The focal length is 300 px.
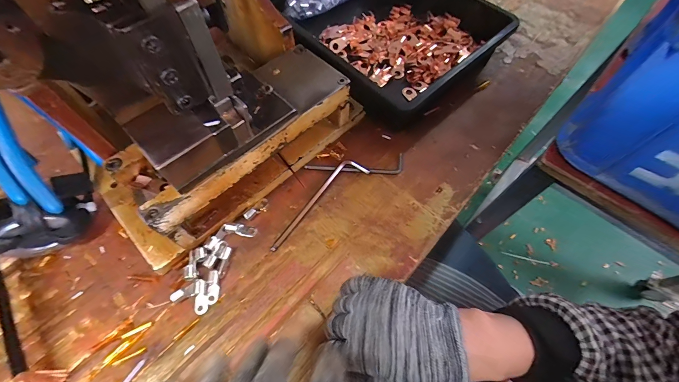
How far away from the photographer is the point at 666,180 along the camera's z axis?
1.058 ft

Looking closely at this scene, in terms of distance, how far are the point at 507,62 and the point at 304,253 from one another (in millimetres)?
430

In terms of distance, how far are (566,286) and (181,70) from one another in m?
1.231

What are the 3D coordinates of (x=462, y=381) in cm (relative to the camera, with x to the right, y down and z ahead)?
(8.9, 13.8, 21.7)

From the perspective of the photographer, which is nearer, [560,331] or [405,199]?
[560,331]

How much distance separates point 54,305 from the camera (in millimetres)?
292

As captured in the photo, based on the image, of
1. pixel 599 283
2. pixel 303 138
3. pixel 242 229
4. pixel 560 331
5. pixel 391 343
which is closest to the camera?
pixel 391 343

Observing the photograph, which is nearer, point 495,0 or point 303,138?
point 303,138

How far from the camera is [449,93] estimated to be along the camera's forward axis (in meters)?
0.404

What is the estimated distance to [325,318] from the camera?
29.2 centimetres

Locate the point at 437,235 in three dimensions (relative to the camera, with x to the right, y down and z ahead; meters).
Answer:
(0.108, 0.049, 0.330)

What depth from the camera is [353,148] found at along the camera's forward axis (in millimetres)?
386

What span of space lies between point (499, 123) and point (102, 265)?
516 mm

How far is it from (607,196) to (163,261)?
0.508 m

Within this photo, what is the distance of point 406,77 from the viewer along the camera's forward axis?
43.6 centimetres

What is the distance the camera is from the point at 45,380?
254 millimetres

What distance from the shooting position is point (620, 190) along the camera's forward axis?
0.352 metres

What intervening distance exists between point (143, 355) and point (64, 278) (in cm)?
12.2

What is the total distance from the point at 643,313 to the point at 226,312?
1.256ft

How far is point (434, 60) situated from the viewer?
44.6cm

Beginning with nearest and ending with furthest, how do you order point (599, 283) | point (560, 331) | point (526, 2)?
1. point (560, 331)
2. point (526, 2)
3. point (599, 283)

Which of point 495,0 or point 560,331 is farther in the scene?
point 495,0

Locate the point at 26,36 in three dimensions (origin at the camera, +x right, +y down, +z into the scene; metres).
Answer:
(-0.167, -0.082, 0.159)
